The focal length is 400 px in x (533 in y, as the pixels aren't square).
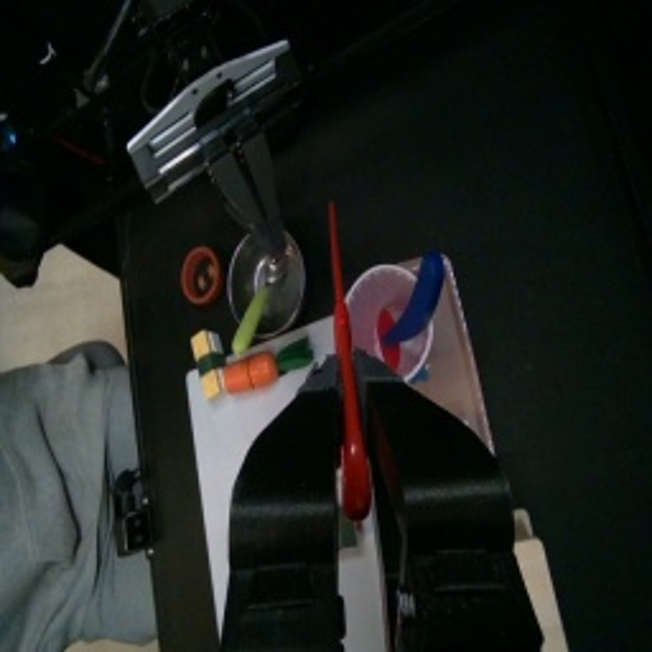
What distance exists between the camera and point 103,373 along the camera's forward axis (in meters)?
0.98

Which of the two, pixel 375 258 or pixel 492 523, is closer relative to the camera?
pixel 492 523

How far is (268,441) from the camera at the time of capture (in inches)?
3.41

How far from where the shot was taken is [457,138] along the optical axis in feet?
1.75

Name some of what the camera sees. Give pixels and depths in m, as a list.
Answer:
- knife [350, 393]: 0.122 m

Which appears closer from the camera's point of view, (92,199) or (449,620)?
(449,620)

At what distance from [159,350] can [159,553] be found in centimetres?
24.5

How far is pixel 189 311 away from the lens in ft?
2.15

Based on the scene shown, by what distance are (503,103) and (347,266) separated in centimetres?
25.9

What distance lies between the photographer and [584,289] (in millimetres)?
467

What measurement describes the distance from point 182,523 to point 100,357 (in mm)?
584

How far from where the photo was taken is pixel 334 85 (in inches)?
23.79

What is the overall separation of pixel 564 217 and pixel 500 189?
3.09 inches

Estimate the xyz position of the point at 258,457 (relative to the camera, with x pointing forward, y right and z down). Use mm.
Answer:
(82, -14, 20)

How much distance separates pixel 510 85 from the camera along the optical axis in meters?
0.52

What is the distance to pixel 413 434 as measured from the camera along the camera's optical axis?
0.286 ft

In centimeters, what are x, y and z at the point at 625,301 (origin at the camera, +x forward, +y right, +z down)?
(45.2, 33.9, -2.0)
